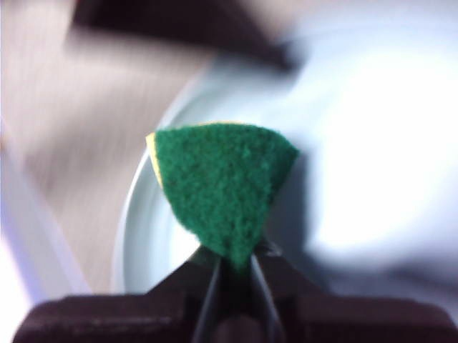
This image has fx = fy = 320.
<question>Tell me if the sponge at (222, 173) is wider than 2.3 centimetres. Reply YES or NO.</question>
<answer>YES.</answer>
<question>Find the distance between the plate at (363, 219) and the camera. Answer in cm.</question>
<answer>The camera is 15.3 centimetres from the plate at (363, 219).</answer>
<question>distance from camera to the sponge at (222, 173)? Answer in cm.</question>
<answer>11.4 centimetres.</answer>
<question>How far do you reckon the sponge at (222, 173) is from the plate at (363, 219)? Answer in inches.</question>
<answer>Estimated: 3.1 inches.</answer>
